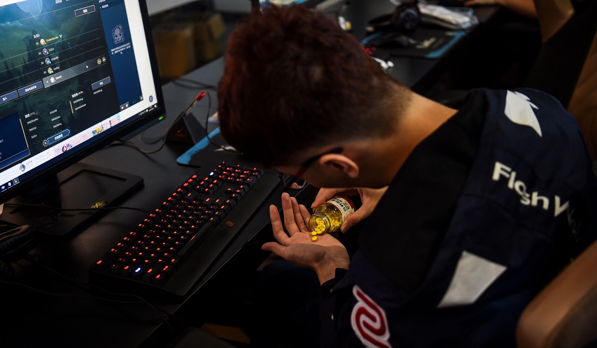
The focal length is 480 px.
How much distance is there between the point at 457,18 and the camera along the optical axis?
2031mm

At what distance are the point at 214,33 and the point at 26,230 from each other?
267cm

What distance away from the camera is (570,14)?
1.64 m

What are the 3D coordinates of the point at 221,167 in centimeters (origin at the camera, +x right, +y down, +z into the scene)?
(-17, -1, 109)

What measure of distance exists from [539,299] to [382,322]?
0.20 m

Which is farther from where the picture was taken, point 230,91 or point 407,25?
point 407,25

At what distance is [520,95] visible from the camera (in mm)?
788

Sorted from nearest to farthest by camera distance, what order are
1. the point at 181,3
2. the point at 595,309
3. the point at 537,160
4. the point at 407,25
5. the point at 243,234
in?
1. the point at 595,309
2. the point at 537,160
3. the point at 243,234
4. the point at 407,25
5. the point at 181,3

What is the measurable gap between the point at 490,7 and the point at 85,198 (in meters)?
2.01

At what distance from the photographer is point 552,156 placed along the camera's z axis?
26.6 inches

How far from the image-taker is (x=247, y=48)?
0.65 m

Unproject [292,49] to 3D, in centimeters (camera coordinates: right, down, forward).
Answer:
(-1, -16, 62)

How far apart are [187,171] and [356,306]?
2.03 ft

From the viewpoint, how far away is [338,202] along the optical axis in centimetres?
101

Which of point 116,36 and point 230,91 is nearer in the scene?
point 230,91

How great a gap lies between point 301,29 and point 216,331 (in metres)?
1.10

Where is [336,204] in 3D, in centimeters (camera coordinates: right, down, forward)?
(8, 6, 101)

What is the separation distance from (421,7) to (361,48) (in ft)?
5.27

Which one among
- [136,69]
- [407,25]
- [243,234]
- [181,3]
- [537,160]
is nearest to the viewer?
[537,160]

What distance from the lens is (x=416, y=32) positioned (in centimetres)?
198

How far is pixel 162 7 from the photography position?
2787mm

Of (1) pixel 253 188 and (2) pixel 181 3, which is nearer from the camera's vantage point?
(1) pixel 253 188

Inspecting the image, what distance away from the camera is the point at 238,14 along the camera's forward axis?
357 centimetres
